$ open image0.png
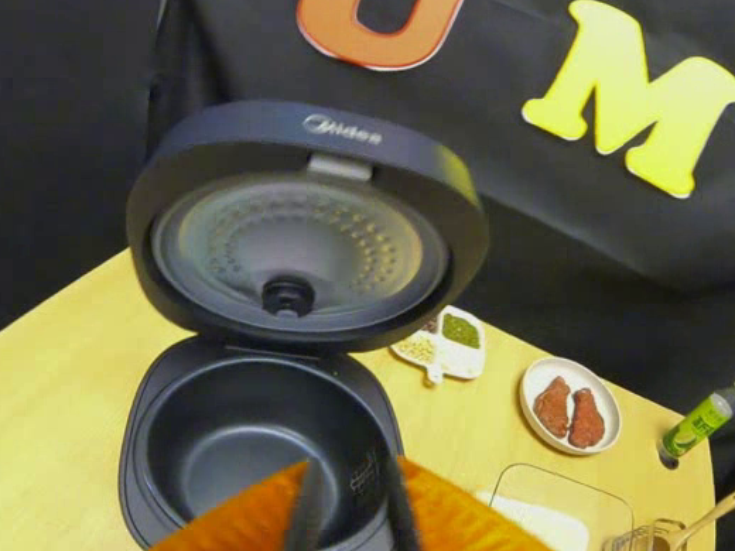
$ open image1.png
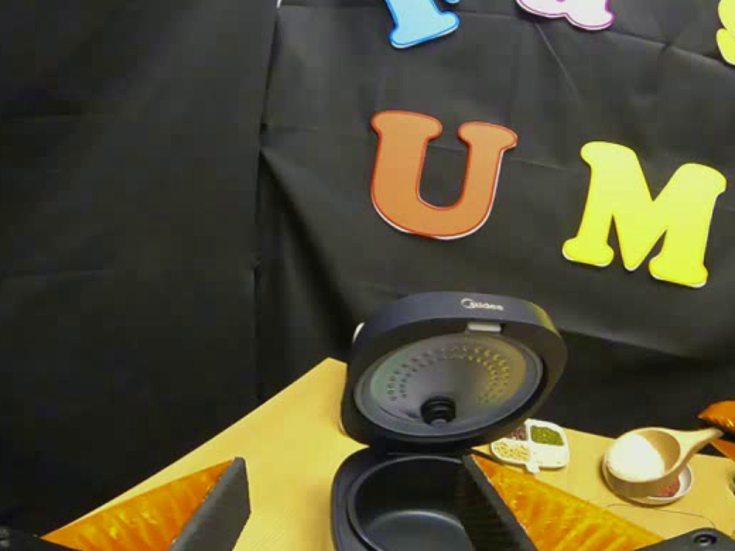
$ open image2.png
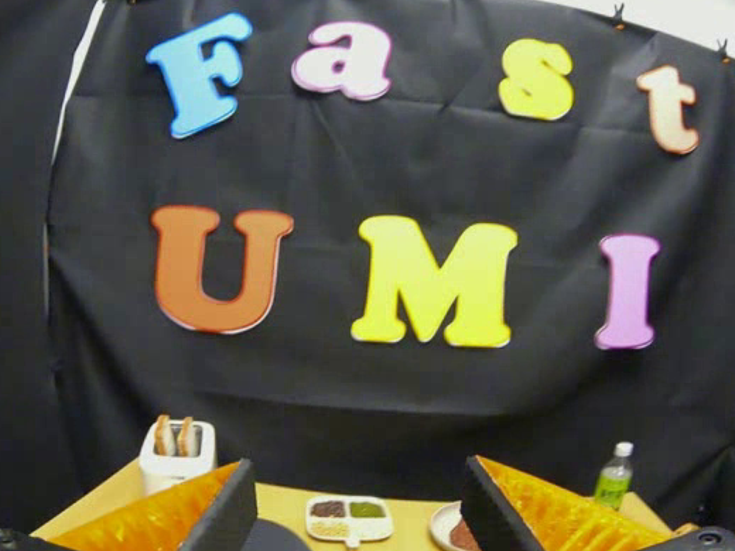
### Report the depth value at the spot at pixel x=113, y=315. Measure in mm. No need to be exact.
about 884mm

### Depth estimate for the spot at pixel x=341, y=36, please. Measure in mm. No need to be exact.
about 883mm

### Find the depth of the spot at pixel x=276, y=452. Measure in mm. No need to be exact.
about 875mm

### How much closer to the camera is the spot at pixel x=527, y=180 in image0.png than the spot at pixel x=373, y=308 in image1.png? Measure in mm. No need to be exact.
314mm

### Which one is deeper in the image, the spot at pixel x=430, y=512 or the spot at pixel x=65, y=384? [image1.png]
the spot at pixel x=65, y=384

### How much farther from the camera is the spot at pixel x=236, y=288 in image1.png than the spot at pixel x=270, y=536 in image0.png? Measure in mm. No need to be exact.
945mm

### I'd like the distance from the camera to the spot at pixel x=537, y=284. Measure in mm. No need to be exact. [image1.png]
about 885mm

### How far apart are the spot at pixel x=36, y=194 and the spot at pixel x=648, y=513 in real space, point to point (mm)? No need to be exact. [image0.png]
about 1178mm

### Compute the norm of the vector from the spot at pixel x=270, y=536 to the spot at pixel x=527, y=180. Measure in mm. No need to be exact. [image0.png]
about 723mm

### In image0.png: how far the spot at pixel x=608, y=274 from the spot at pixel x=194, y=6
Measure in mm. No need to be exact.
about 960mm

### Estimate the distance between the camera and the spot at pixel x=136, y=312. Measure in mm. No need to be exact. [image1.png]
about 834mm

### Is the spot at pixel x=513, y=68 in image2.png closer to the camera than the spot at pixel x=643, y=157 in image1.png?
no

